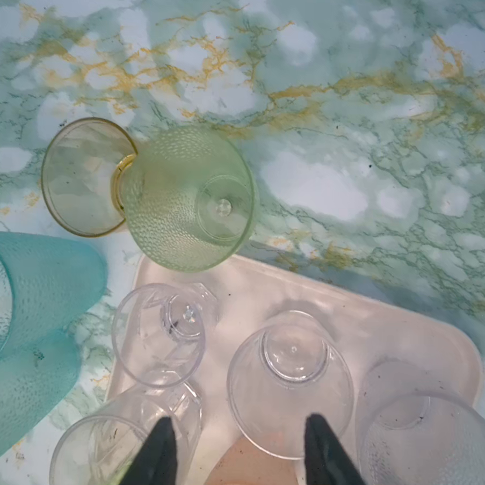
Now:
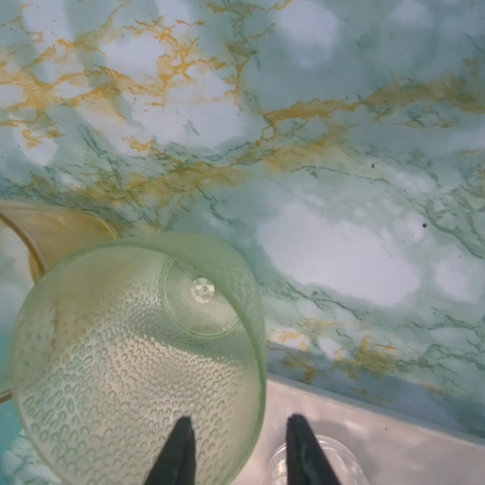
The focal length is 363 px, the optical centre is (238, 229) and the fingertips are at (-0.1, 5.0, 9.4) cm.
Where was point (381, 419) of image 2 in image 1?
[340, 298]
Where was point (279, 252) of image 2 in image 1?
[275, 184]
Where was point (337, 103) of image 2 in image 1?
[315, 88]
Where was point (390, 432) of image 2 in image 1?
[347, 308]
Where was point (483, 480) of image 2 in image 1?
[410, 344]
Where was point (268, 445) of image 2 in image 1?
[262, 317]
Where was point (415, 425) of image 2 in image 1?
[363, 302]
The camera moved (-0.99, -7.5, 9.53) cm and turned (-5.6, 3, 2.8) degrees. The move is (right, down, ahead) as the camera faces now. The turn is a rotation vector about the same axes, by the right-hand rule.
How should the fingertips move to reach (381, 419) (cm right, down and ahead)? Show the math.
In image 1: (340, 298)
Lens distortion: small
Corrected for the turn = (340, 298) rotated by (5.6, -3, -2.8) degrees = (321, 257)
Shift in y = 257 - 419 = -162 px
Pixels from centre = 257 - 229 = 28 px
Depth = (focal length · move down - pixels from centre · move ahead) / shift = (363 · (-7.5) - 28 · 9.53) / (-162) = (-2722.5 - 266.84) / (-162) = -2989.34 / (-162) = 18.5 cm
Right of the camera ≈ 7.3 cm
Down from the camera ≈ 9.1 cm
Offset = (right, down, depth) - fingertips = (7.3, 9.1, 18.5) - (-0.1, 5.0, 9.4) = (7.4, 4.1, 9.1) cm
Between the fingers? no
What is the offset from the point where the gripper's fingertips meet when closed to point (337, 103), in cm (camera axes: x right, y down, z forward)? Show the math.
In image 1: (315, 88)
Lens distortion: small, but non-square pixels can throw off triangulation
Estimated depth ≈ 18.1 cm
Right of the camera ≈ 4.9 cm
Down from the camera ≈ -5.9 cm
Offset = (right, down, depth) - fingertips = (4.9, -5.9, 18.1) - (-0.1, 5.0, 9.4) = (5.0, -10.9, 8.7) cm
Between the fingers? no
